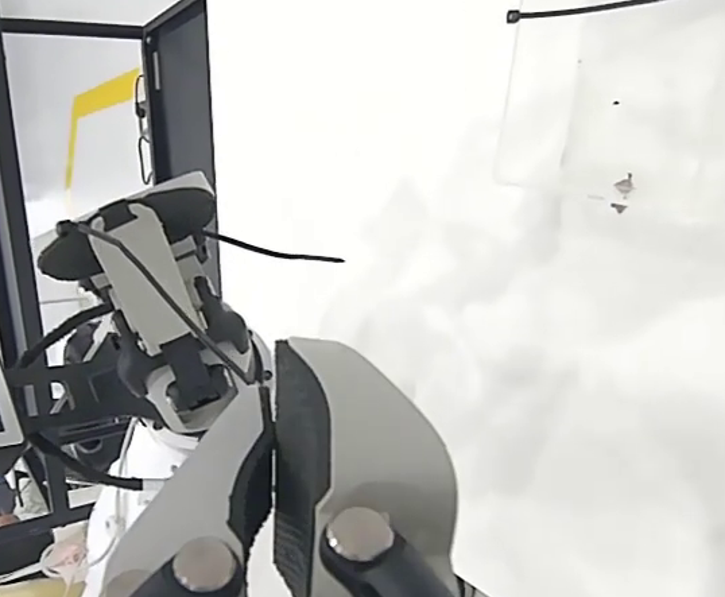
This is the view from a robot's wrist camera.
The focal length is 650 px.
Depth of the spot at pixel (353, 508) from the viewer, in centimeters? 8 centimeters
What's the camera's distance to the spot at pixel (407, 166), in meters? 0.42 meters
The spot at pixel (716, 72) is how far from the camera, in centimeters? 27 centimeters
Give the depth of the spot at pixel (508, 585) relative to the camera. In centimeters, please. 39 centimeters
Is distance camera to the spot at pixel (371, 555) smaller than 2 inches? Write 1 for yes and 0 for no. 0
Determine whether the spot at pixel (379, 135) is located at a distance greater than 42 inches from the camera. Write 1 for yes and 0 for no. 0
